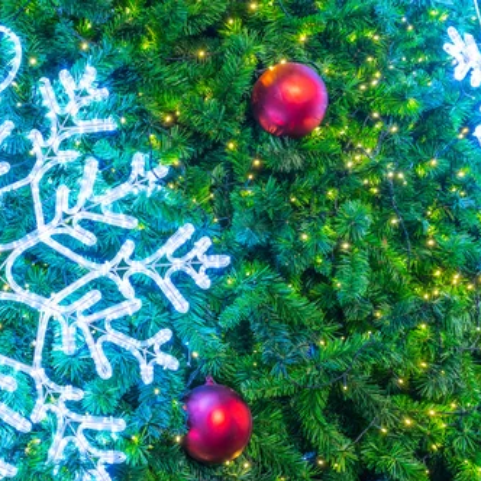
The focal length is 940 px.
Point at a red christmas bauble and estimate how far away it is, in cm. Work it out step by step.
Pixel: (216, 423)
Opposite edges: (212, 378), (218, 464)
Span in pixels = sqrt((218 - 212)**2 + (464 - 378)**2) = 86 px
Actual span ~ 13.1 cm
Distance from the camera = focal length * actual span / span in pixels = 940 * 13.1 / 86 = 143.2 cm
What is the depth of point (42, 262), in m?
1.465
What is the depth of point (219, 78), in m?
1.518
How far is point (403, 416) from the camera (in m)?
1.581
